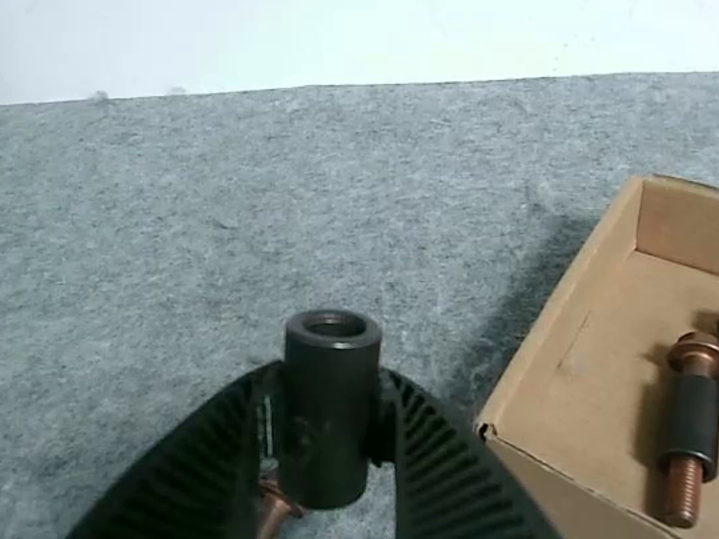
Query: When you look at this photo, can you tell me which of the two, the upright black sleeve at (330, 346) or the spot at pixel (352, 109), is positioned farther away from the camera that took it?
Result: the spot at pixel (352, 109)
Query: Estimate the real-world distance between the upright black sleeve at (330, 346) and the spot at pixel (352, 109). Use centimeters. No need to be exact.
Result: 33 centimetres
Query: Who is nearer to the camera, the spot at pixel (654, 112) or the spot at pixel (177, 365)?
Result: the spot at pixel (177, 365)
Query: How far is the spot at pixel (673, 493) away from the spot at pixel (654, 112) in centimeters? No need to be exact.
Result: 26 centimetres
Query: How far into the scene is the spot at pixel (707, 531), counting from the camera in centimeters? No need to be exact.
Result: 18 centimetres
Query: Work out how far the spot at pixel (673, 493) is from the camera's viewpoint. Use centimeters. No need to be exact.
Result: 19 centimetres
